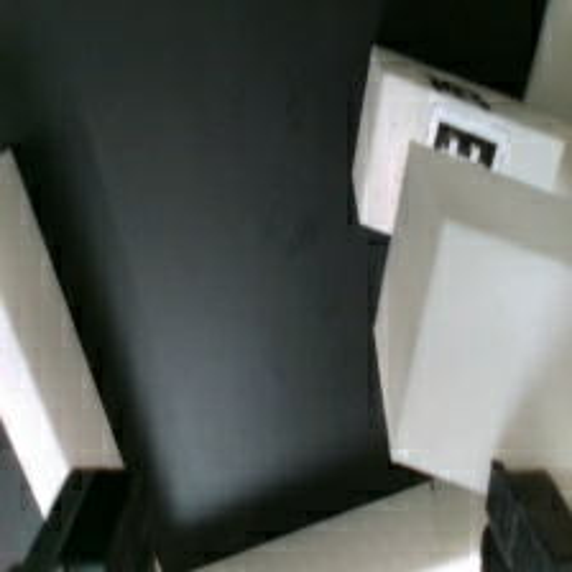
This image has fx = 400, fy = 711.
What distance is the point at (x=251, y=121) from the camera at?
~16.8 cm

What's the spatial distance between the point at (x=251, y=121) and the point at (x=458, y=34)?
~8.4 cm

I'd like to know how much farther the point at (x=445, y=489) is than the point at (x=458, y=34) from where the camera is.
~4.4 cm

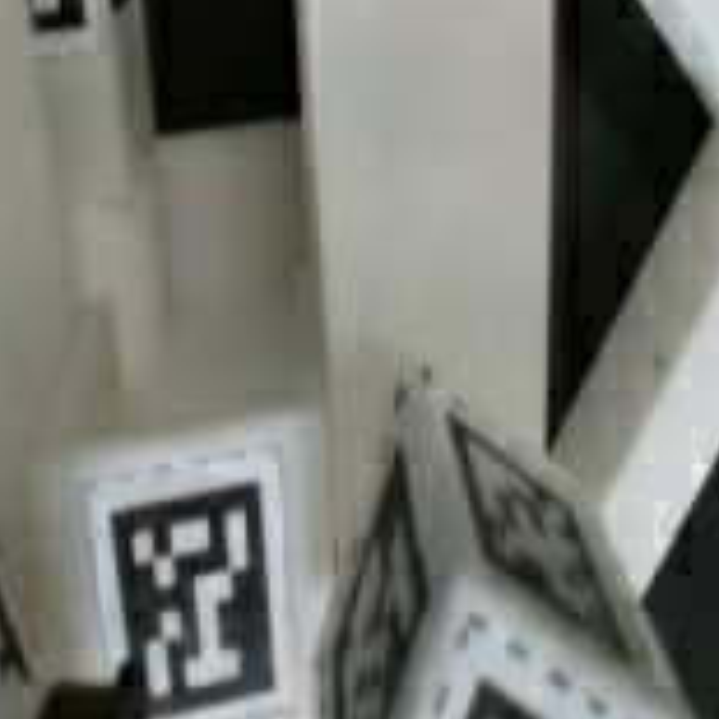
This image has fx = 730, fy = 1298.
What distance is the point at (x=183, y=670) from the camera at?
~10.7 cm

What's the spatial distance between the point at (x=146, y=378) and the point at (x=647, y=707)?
~12.8 cm

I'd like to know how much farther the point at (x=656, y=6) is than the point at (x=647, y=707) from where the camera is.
~10.7 cm

